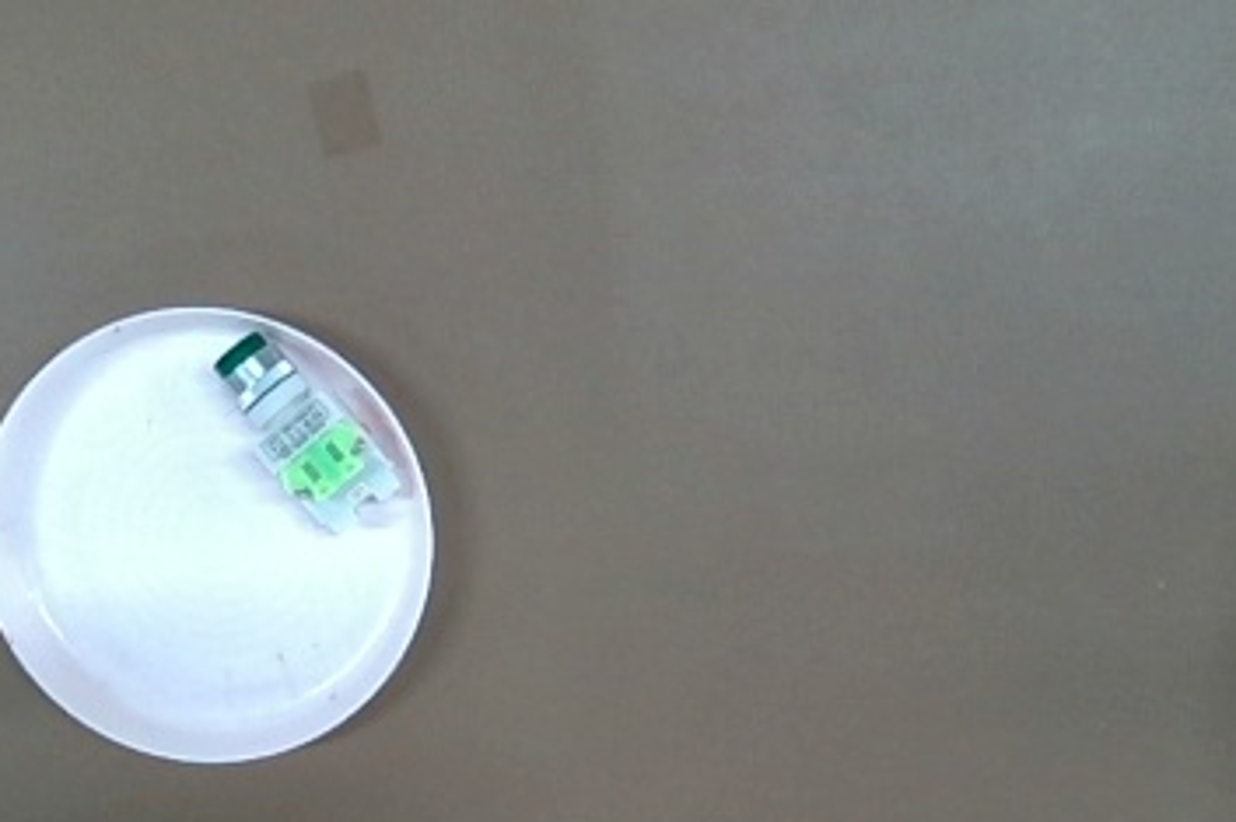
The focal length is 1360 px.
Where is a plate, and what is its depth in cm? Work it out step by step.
Pixel: (173, 599)
Endpoints: (204, 309), (204, 760)
Apparent size = 760 - 309 = 451 px
Actual size ~ 18.5 cm
Distance = focal length * actual size / apparent size = 1360 * 18.5 / 451 = 55.8 cm
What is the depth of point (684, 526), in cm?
55.3
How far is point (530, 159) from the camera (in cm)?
53.4
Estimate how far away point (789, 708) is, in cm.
56.2
